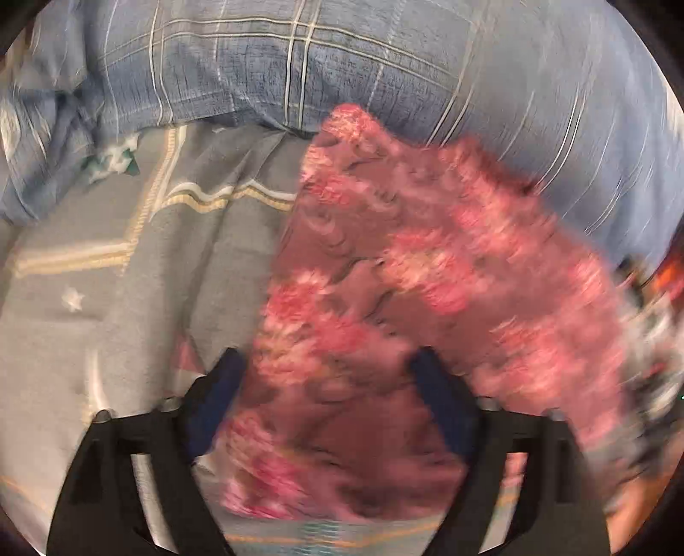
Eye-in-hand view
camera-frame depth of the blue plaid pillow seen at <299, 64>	157 millimeters
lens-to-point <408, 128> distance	207 millimeters
